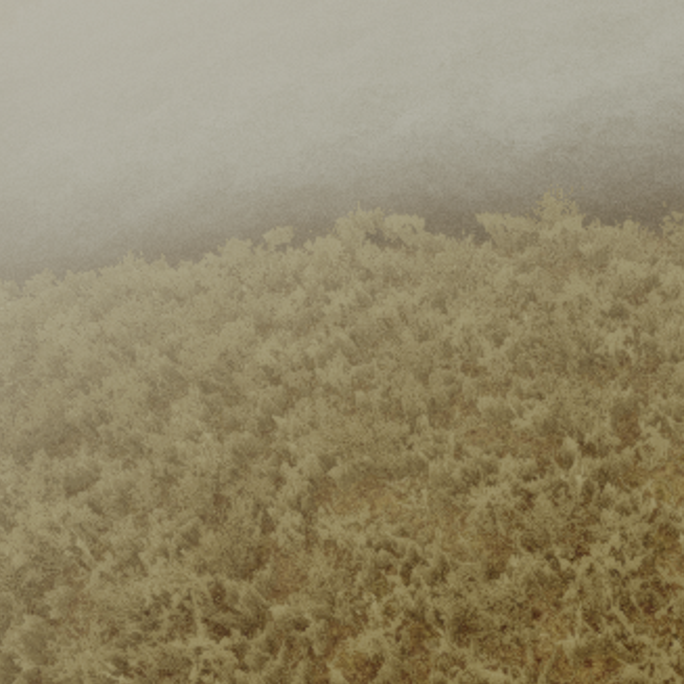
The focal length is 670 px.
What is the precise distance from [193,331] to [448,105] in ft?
23.2

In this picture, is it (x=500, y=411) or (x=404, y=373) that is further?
(x=404, y=373)

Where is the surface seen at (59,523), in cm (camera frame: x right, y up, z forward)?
(-257, -168, 677)

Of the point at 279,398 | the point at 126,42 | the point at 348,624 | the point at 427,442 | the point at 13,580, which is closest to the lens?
the point at 348,624

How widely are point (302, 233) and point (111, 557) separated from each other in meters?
5.42

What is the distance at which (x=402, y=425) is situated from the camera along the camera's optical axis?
638 centimetres

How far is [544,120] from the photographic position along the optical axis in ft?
35.4

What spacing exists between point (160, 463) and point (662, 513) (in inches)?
188

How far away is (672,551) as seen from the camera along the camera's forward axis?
4.99m

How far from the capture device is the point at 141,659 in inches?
216

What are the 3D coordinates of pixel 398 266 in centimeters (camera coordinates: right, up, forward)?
(77, 98, 852)

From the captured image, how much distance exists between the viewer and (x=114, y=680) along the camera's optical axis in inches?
229

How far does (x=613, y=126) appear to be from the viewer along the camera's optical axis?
9.97 m

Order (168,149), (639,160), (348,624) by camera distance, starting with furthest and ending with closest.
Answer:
(168,149) → (639,160) → (348,624)

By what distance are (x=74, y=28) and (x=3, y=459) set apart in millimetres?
23884

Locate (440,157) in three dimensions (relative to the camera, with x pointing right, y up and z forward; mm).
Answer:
(1674, 3064, 10827)

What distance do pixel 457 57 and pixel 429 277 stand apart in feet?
27.3

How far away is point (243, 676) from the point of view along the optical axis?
5173mm

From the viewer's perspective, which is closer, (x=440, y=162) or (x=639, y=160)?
(x=639, y=160)

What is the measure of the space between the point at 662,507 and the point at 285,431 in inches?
143

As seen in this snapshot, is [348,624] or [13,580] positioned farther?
[13,580]

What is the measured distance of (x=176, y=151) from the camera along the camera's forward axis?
47.0ft

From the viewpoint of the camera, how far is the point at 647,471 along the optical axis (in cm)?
553
